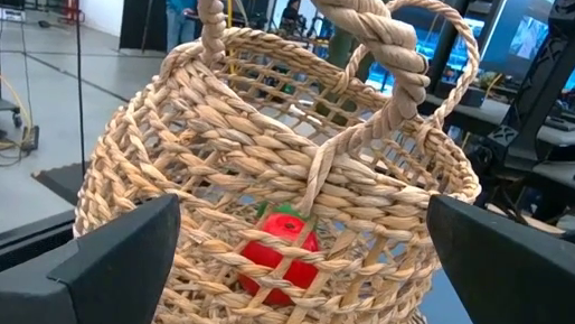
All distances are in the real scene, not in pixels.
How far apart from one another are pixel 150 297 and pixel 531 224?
0.771m

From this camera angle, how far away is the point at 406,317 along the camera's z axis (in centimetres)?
26.7

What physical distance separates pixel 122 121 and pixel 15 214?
192.6cm

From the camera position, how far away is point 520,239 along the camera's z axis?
77 millimetres

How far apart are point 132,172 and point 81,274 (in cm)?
17.5

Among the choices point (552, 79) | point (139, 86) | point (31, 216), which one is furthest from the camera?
point (139, 86)

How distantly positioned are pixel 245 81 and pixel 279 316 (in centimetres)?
27.6

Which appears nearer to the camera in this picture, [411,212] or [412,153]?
[411,212]

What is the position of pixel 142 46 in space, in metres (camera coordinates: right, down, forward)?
(-2.177, -1.730, 5.248)

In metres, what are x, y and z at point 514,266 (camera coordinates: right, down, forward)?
(0.046, 0.021, 0.076)

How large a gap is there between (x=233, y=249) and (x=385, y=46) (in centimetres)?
14.2

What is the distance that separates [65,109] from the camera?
3.140m

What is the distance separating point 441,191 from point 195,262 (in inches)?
8.86

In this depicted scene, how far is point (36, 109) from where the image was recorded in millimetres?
2972

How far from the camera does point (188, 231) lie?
204 millimetres

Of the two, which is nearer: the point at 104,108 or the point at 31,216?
the point at 31,216

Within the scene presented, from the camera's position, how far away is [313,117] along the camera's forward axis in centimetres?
44.8

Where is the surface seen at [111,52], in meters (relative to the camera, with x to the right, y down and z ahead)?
(-2.568, -1.597, 5.060)

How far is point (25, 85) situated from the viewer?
327.7 centimetres

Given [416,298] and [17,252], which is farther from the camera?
[17,252]

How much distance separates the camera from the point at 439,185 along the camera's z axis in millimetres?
330

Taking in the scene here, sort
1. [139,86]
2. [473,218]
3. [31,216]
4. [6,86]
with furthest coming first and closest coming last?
[139,86], [6,86], [31,216], [473,218]

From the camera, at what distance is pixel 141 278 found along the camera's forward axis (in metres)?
0.083
